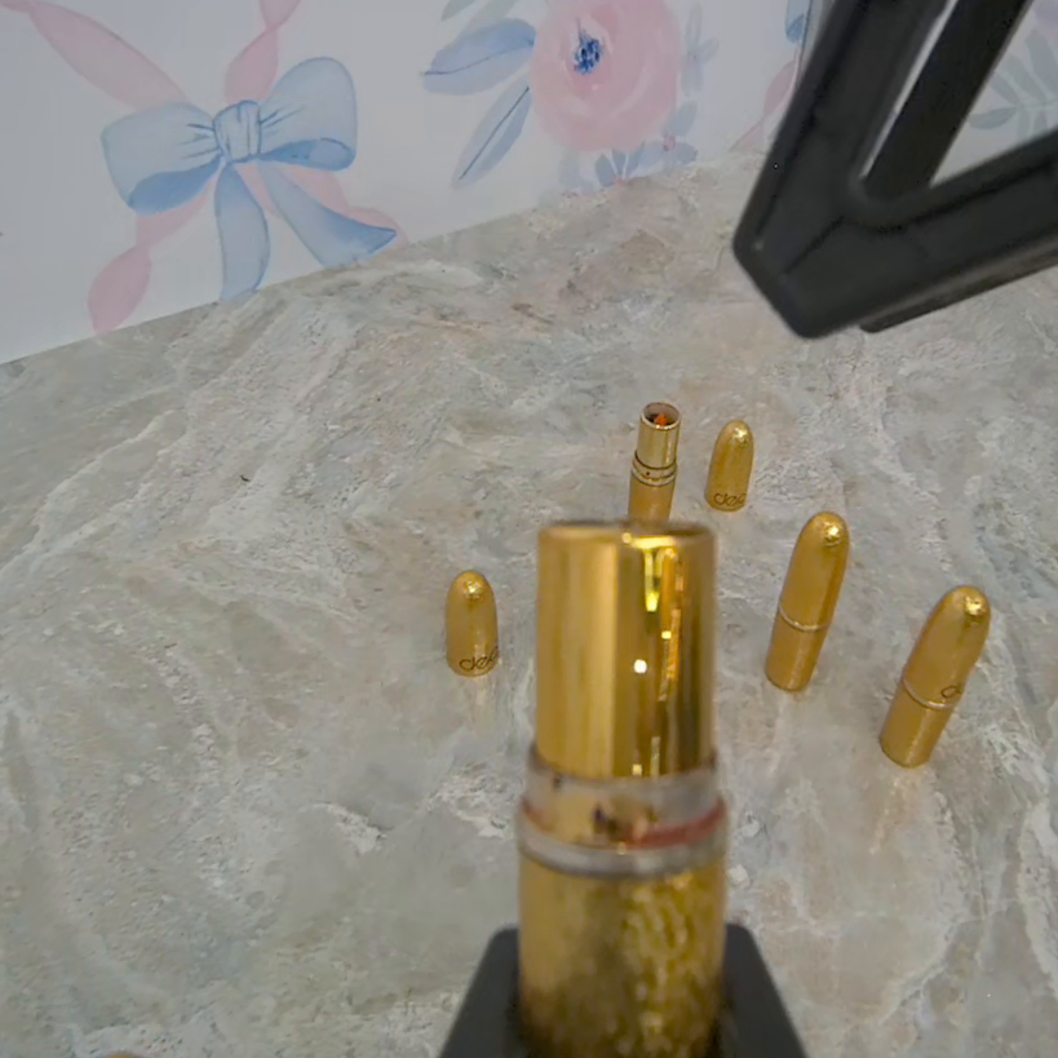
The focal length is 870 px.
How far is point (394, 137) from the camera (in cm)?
54.8
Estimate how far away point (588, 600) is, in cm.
7.0
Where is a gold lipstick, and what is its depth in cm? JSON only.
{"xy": [627, 805], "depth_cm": 6.8}
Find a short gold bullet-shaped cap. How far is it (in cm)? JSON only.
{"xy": [815, 574], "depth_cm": 29.6}
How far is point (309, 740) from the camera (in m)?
0.297
